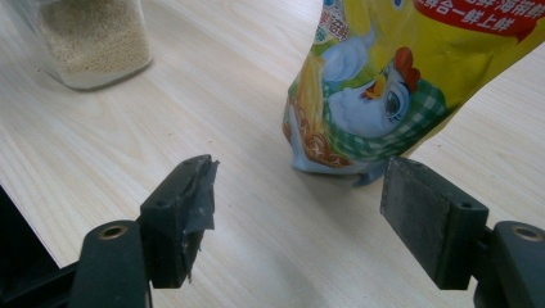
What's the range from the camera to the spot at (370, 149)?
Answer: It's roughly 12.9 cm from the lens.
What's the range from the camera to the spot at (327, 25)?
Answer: It's roughly 15.4 cm from the lens.
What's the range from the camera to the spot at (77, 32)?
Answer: It's roughly 17.6 cm from the lens.
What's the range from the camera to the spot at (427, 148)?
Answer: It's roughly 20.1 cm from the lens.
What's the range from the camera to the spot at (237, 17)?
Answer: It's roughly 30.0 cm from the lens.
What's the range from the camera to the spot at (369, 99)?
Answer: It's roughly 12.2 cm from the lens.
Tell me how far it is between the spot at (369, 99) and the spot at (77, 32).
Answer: That's roughly 18.2 cm.
